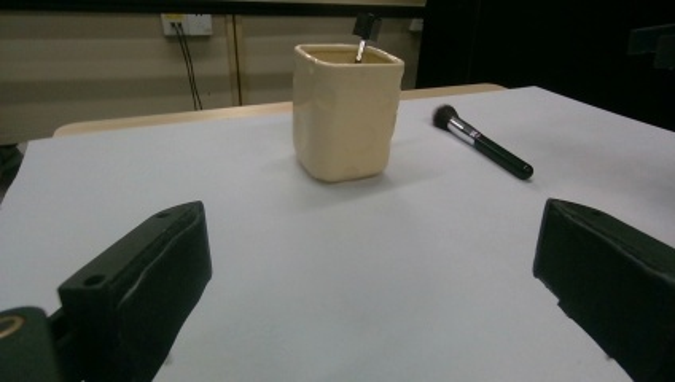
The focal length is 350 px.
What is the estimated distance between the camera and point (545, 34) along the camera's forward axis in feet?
3.762

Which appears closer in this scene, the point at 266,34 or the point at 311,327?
the point at 311,327

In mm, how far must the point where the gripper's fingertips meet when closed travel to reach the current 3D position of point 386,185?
218

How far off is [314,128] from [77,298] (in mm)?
250

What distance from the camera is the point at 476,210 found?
30.4cm

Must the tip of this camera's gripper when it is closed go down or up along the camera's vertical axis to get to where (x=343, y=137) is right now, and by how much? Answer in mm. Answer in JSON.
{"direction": "up", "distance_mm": 53}

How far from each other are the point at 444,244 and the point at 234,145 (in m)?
0.241

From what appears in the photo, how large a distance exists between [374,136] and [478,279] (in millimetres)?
144

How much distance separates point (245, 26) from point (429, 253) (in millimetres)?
1428

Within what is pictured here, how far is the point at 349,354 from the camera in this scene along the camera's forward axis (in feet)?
0.596

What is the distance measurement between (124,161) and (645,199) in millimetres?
516

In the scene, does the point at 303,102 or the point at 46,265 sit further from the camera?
the point at 303,102

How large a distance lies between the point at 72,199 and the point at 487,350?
1.049 feet

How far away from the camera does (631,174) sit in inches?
15.38

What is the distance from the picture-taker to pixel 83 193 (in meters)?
0.285

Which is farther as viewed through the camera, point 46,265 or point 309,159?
point 309,159

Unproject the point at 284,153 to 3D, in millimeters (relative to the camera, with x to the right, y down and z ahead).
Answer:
(-57, -40, 367)

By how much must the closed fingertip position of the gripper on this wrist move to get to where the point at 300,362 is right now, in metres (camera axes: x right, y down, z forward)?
(-0.029, 0.080, 0.063)

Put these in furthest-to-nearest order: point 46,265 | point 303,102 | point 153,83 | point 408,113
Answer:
point 153,83 → point 408,113 → point 303,102 → point 46,265

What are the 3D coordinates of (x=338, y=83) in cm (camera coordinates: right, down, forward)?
(0.0, -8.3, 26.7)

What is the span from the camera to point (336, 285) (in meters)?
0.220

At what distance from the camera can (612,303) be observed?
69 mm

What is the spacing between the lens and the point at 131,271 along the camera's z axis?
61mm

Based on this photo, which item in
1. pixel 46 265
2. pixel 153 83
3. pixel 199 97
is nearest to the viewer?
pixel 46 265

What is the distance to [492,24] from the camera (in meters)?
1.345

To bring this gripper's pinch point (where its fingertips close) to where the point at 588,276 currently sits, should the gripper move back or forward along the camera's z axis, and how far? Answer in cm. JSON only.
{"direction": "back", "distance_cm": 3.9}

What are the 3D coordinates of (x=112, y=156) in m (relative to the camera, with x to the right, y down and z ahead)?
(-0.223, -0.034, 0.338)
